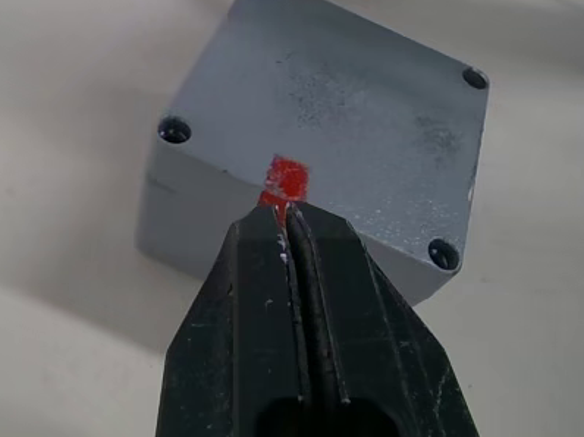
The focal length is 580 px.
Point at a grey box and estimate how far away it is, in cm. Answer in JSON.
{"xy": [301, 81], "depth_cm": 14.5}
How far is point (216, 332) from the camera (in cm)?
6.6
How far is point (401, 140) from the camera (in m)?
0.14
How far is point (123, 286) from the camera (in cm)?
15.7
